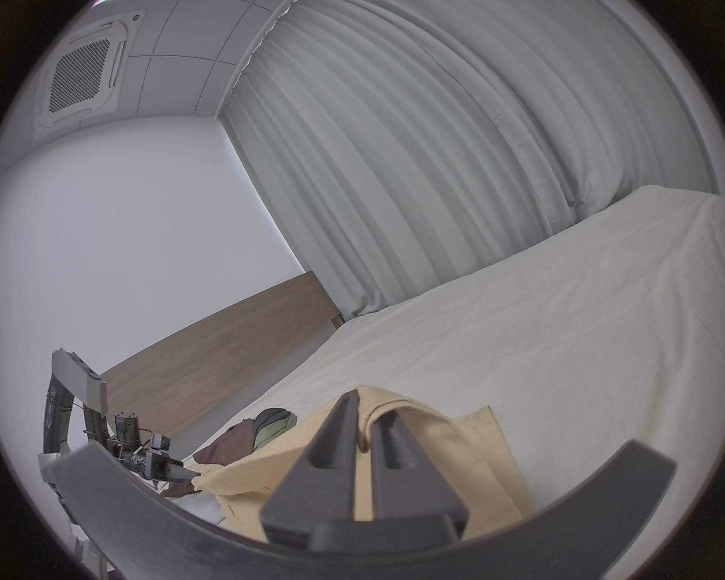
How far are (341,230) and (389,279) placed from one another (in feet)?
1.437

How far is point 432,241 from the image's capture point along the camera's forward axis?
96.3 centimetres

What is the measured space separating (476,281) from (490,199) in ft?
1.302

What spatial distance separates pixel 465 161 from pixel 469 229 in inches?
12.78

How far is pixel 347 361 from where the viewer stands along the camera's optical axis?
2.373ft

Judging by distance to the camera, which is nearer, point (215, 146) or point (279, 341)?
point (279, 341)

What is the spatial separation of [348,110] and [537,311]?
125.7 cm

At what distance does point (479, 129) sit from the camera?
633 mm

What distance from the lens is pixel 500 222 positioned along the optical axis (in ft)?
2.524

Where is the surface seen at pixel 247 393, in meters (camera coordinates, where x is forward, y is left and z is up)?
(0.836, 0.576, -0.514)

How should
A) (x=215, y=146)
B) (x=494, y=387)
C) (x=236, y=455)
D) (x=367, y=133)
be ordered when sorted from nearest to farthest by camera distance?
(x=494, y=387) < (x=236, y=455) < (x=367, y=133) < (x=215, y=146)

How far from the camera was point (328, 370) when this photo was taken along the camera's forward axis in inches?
28.96

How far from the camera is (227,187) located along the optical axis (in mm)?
1244

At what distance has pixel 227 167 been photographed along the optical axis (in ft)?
4.176

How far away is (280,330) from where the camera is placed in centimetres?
110.9

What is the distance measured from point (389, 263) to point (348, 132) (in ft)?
2.649

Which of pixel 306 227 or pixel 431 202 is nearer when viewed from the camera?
pixel 431 202

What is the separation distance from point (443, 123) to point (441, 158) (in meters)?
0.180

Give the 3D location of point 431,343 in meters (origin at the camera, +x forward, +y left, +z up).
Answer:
(0.520, -0.196, -0.143)

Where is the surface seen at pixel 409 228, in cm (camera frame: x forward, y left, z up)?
(100.5, -26.1, 33.7)

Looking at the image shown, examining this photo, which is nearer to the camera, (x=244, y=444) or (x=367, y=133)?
(x=244, y=444)

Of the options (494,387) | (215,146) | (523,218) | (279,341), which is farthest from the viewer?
(215,146)

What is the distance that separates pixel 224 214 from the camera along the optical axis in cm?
117.5
